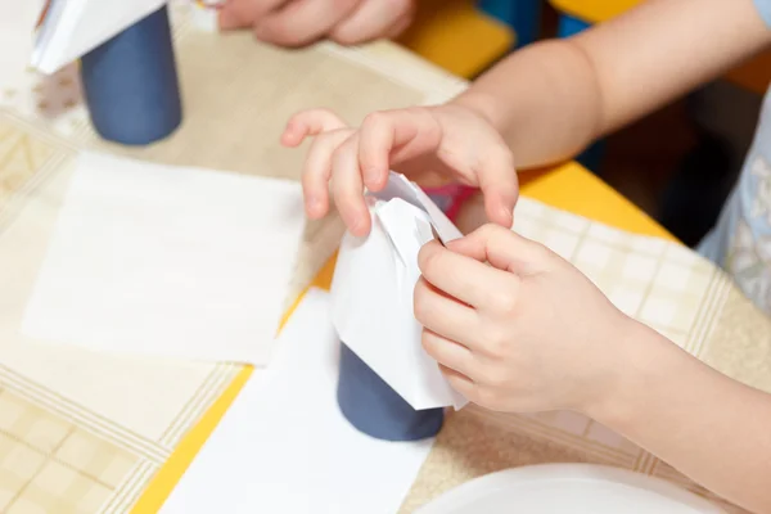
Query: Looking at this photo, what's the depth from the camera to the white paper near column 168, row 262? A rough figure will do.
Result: 712 millimeters.
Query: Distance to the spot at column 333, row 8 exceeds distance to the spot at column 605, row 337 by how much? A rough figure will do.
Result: 217 millimeters.
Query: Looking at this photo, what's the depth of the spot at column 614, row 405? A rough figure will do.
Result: 600 millimeters.
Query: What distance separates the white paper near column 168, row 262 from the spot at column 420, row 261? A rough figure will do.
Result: 180 millimeters.
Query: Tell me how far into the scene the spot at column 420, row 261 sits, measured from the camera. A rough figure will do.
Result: 580 millimeters.
